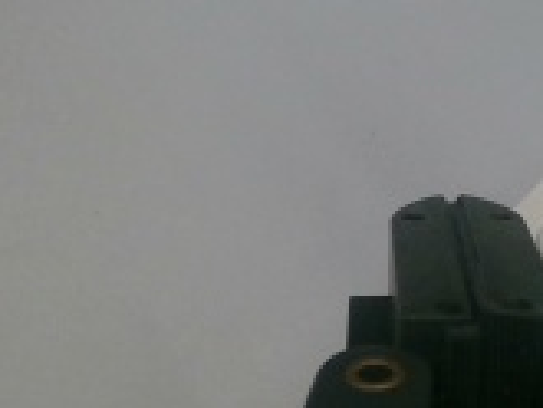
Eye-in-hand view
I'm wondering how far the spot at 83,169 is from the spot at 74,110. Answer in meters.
approx 0.025 meters
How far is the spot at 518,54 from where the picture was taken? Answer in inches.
Roughly 9.9 inches.
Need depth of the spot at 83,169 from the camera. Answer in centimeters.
Maybe 24.0 centimeters.
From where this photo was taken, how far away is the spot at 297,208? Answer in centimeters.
Close to 22.5 centimeters.
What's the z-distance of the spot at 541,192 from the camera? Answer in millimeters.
185 millimeters from the camera.
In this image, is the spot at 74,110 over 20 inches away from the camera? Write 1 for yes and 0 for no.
0
